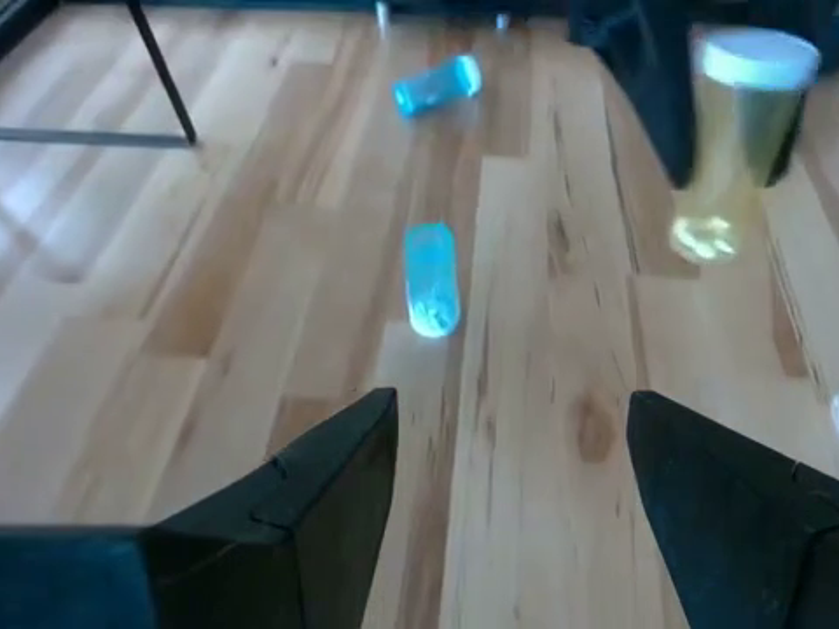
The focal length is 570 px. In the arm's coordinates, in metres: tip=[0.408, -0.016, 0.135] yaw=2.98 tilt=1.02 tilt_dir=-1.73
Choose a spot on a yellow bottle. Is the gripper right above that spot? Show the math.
Yellow bottle: at (747, 130)
Going straight down, the gripper lands at: (504, 596)
Error right in the image ≈ 0.073 m
Error up in the image ≈ 0.096 m
Image right, in the arm's axes = (cos(yaw), sin(yaw)) = (cos(2.98), sin(2.98)) = (-0.987, 0.161)
Image up, in the arm's axes = (-sin(yaw), cos(yaw)) = (-0.161, -0.987)
Move = error right * image right + error up * image up = 0.073 * (-0.987, 0.161) + 0.096 * (-0.161, -0.987) = (-0.088, -0.083) m
Target = tip + move = (0.408, -0.016) + (-0.088, -0.083) = (0.320, -0.099) m
Length of the move = sqrt((-0.088)^2 + (-0.083)^2) = 0.121 m
Lined up (within 0.02 m)? 0.121 >= 0.02, so no
